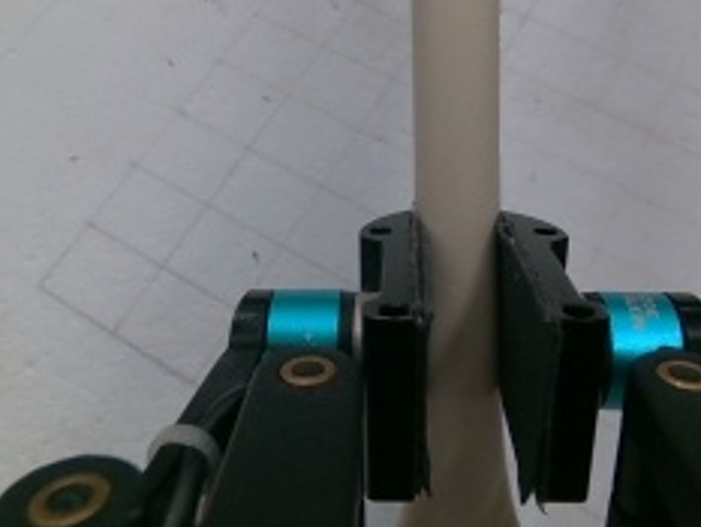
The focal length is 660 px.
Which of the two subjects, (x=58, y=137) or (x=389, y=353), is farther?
(x=58, y=137)

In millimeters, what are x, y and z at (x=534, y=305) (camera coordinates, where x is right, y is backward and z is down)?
(23, -82, 5)

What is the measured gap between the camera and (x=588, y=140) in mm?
176

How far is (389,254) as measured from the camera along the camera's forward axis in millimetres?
89

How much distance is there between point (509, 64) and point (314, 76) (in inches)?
2.25

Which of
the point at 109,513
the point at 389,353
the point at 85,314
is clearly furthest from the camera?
the point at 85,314

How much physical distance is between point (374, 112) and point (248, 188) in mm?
41

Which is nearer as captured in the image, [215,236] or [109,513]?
[109,513]

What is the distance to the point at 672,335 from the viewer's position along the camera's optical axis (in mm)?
75

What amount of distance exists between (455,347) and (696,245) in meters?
0.102

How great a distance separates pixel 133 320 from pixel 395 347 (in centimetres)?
10.8

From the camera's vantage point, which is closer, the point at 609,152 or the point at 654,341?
the point at 654,341

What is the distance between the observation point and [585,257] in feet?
0.541

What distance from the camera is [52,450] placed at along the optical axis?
157 millimetres

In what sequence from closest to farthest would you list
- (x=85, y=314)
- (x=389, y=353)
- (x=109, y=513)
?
(x=109, y=513), (x=389, y=353), (x=85, y=314)

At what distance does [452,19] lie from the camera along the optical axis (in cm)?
9.2

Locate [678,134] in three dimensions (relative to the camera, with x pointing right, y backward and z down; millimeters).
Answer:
(92, -176, -36)

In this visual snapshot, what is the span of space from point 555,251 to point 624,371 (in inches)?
0.98

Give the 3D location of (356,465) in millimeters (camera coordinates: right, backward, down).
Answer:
(1, -57, 17)

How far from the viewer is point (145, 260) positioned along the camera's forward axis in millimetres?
171

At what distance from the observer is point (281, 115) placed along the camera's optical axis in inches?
7.27

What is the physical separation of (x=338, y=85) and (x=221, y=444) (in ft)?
0.448

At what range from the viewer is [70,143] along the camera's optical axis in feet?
0.607
